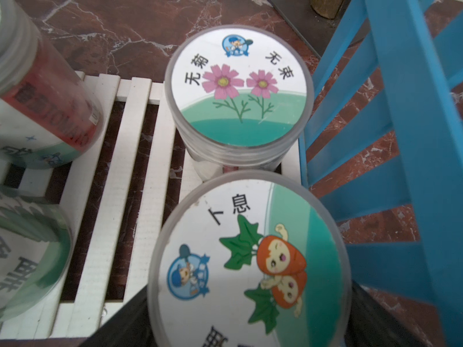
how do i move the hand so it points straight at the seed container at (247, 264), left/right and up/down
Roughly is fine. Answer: Left: 0.00m; up: 0.02m
